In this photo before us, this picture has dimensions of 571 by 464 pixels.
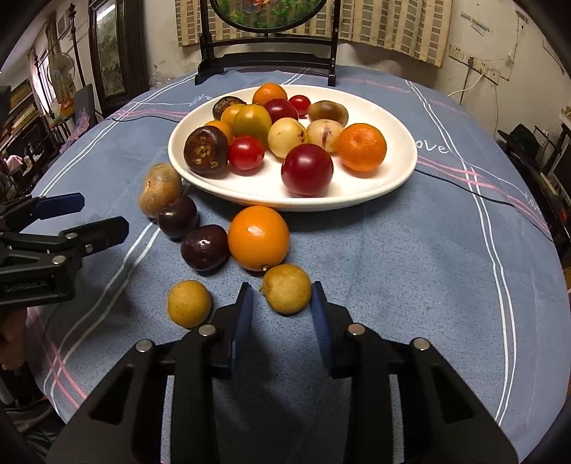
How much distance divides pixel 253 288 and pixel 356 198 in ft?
0.275

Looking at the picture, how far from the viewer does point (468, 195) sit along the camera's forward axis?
18.1 centimetres

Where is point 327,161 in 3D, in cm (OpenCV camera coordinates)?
(3.1, -5.0, 14.5)

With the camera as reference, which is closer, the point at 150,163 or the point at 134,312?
the point at 134,312

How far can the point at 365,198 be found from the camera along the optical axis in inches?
5.22

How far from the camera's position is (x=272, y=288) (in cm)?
11.1

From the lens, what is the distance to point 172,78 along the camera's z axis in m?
1.114

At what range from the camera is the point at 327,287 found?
0.425 feet

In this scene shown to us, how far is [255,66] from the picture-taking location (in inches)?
19.15

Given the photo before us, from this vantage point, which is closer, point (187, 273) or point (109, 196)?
point (187, 273)

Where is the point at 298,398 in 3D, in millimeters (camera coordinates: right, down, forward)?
(8, 86, 90)

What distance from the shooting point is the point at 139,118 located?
0.300 meters

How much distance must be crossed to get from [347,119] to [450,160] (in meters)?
0.150

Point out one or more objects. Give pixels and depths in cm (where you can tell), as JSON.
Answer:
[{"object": "plate", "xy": [392, 178]}, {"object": "blue-clothed table", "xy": [410, 285], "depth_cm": 12.7}, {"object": "small tan fruit", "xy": [287, 288], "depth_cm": 10.9}]

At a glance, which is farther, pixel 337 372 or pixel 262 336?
pixel 262 336

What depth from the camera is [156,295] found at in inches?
4.96

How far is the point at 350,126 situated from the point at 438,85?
3.722ft

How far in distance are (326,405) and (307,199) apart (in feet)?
0.387
